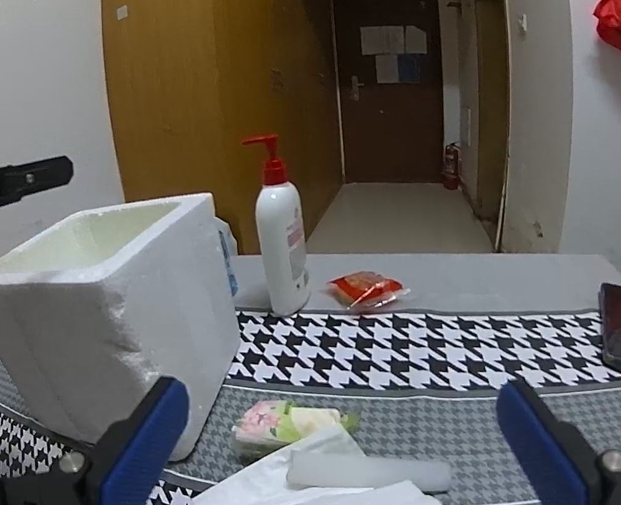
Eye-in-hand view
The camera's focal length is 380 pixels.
How far is the spot at pixel <17, 257> away from the spot at pixel <309, 63>? Give it in feet. A rough figure will do. Answer in JSON. -> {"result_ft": 9}
Tell which is farther away: the spot at pixel <500, 143> or the spot at pixel <180, 31>. Answer in JSON. -> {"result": "spot at pixel <500, 143>"}
The spot at pixel <537, 140> vs the spot at pixel <309, 63>, which is nearer the lens? Answer in JSON. -> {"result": "spot at pixel <537, 140>"}
Which is nearest the camera out of the spot at pixel <17, 257> and the spot at pixel <380, 187>? Answer in JSON. -> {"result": "spot at pixel <17, 257>"}
Can you measure the spot at pixel <380, 187> to the spot at pixel <180, 31>? Give it in feet. A rough figure will do. Answer in JSON. -> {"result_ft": 9}
How far apart are the spot at pixel <500, 143> and the spot at pixel <537, 140> in real space, point to point? Give it in feet. A rough figure will do. Answer in JSON. -> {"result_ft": 4}
